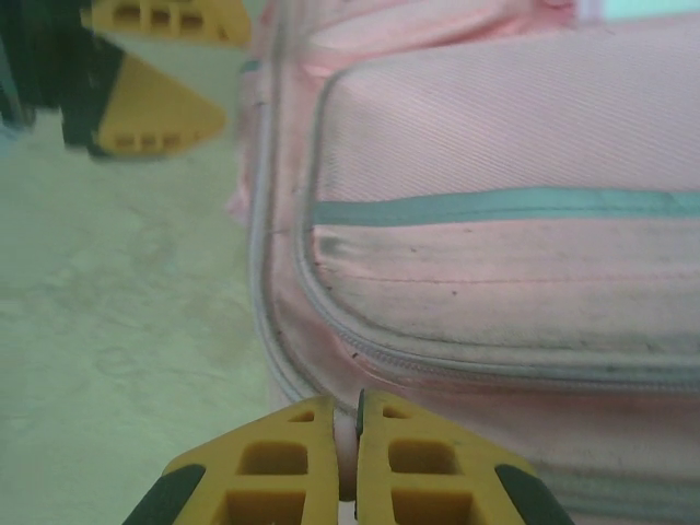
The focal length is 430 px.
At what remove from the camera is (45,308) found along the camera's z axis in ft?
1.172

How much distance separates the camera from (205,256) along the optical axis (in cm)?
32.1

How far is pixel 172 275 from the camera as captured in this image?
1.064 feet

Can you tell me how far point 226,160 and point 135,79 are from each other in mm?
133

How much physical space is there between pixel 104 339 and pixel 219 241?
0.372ft

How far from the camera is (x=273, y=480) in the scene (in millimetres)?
60

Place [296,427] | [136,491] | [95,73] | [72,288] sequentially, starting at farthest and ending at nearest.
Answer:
[72,288], [136,491], [95,73], [296,427]

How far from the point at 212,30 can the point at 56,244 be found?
1.017ft

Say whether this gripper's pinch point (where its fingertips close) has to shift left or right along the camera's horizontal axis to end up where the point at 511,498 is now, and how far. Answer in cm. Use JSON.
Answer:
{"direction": "right", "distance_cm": 2.1}

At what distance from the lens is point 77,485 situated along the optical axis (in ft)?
0.907

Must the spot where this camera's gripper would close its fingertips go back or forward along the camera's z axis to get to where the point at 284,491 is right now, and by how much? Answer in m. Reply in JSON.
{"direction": "back", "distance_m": 0.035}

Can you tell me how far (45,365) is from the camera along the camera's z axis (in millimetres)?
330

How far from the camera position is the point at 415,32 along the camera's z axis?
0.242 m

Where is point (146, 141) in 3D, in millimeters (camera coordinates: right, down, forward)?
(-105, -61, 223)

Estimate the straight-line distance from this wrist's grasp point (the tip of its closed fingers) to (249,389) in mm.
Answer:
186

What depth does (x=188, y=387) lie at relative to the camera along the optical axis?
0.913 ft

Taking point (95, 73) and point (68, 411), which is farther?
point (68, 411)

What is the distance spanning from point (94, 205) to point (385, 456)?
412mm

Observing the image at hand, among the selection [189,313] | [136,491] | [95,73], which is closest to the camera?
[95,73]

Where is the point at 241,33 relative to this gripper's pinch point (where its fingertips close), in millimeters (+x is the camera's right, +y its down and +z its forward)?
(-46, -130, 88)

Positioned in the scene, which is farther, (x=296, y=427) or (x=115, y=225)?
(x=115, y=225)

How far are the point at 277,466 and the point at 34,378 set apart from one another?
0.348 metres

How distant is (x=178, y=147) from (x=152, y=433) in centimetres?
18.0

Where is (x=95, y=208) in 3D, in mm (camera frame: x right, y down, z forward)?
(-230, -47, 391)

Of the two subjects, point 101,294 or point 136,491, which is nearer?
point 136,491

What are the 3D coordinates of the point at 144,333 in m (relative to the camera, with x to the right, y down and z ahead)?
(-0.147, 0.053, 0.310)

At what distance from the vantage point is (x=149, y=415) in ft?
0.919
